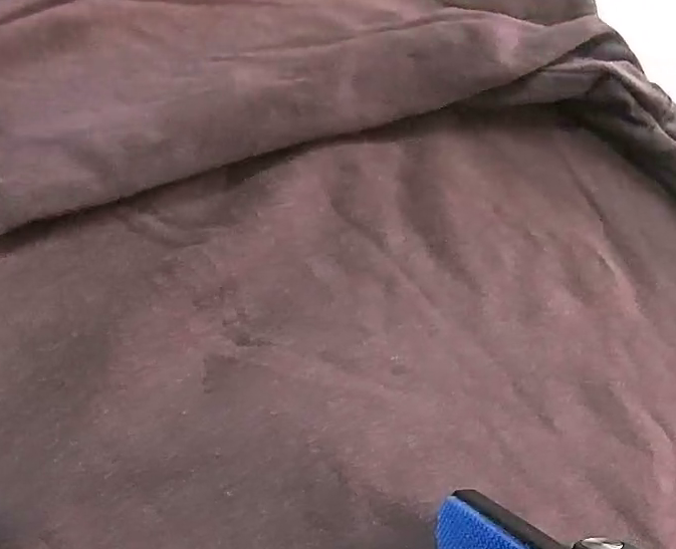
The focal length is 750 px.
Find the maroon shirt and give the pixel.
(225, 264)
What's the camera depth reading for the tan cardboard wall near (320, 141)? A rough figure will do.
I can't find the tan cardboard wall in this picture.
